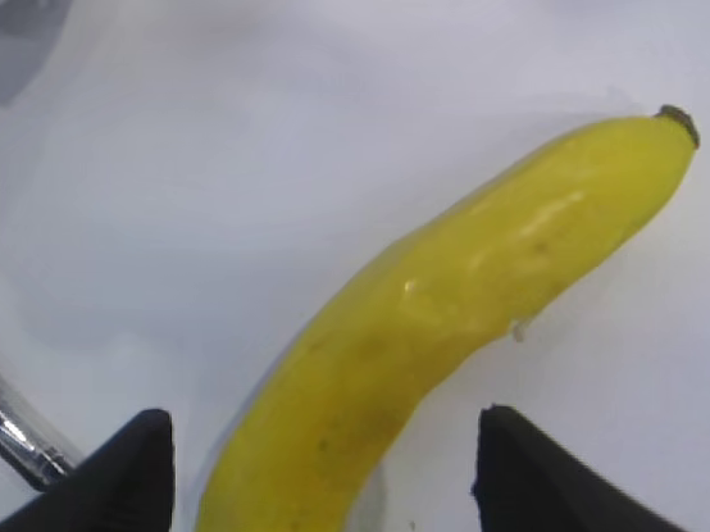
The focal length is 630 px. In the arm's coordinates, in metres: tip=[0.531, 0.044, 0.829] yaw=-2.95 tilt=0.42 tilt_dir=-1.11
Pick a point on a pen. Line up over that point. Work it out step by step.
Pen: pixel (27, 442)
Going straight down, the gripper lands at: (334, 431)
Gap right in the image ≈ -0.089 m
Gap up in the image ≈ -0.010 m
Image right, in the arm's axes = (cos(yaw), sin(yaw)) = (cos(-2.95), sin(-2.95)) = (-0.982, -0.190)
Image up, in the arm's axes = (-sin(yaw), cos(yaw)) = (0.190, -0.982)
Move = gap right * image right + gap up * image up = -0.089 * (-0.982, -0.190) + (-0.010) * (0.190, -0.982) = (0.085, 0.027) m
Target = tip + move = (0.531, 0.044) + (0.085, 0.027) = (0.616, 0.071) m
Length of the move = sqrt(0.085^2 + 0.027^2) = 0.089 m
Lined up before the move (within 0.02 m)? 0.089 >= 0.02, so no
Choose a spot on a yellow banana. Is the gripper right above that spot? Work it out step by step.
Yellow banana: pixel (446, 289)
Going straight down, the gripper lands at: (334, 431)
Gap right in the image ≈ 0.026 m
Gap up in the image ≈ 0.033 m
Image right, in the arm's axes = (cos(yaw), sin(yaw)) = (cos(-2.95), sin(-2.95)) = (-0.982, -0.190)
Image up, in the arm's axes = (-sin(yaw), cos(yaw)) = (0.190, -0.982)
Move = gap right * image right + gap up * image up = 0.026 * (-0.982, -0.190) + 0.033 * (0.190, -0.982) = (-0.019, -0.037) m
Target = tip + move = (0.531, 0.044) + (-0.019, -0.037) = (0.512, 0.007) m
Length of the move = sqrt((-0.019)^2 + (-0.037)^2) = 0.042 m
Lined up (within 0.02 m)? 0.042 >= 0.02, so no
